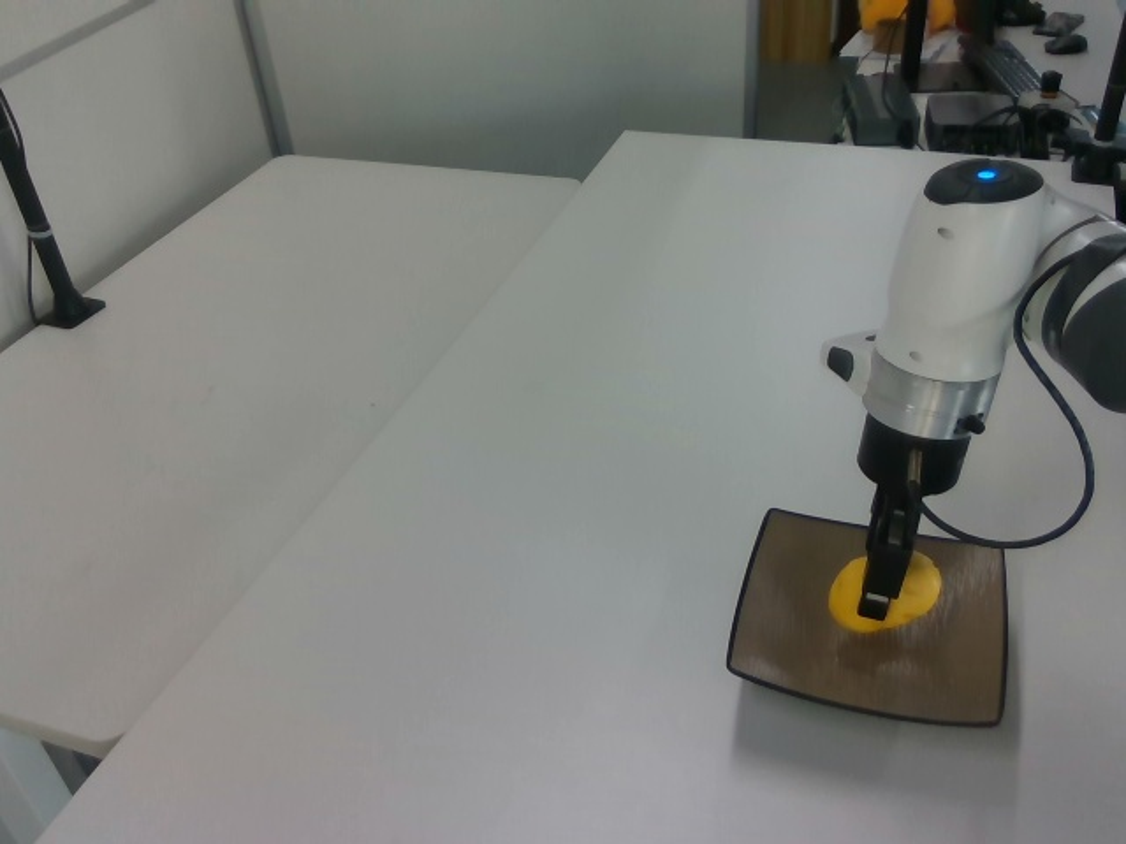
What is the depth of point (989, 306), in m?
0.692
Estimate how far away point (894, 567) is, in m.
0.786
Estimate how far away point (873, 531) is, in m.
0.822
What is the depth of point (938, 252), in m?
0.686
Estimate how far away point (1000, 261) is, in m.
0.676
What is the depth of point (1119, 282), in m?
0.660
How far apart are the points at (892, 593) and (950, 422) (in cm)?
14.4
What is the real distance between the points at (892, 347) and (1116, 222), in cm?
16.5
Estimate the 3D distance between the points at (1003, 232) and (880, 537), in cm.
23.4
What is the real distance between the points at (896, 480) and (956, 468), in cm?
4.3
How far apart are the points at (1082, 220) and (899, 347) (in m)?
0.142
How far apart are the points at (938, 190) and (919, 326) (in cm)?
8.9
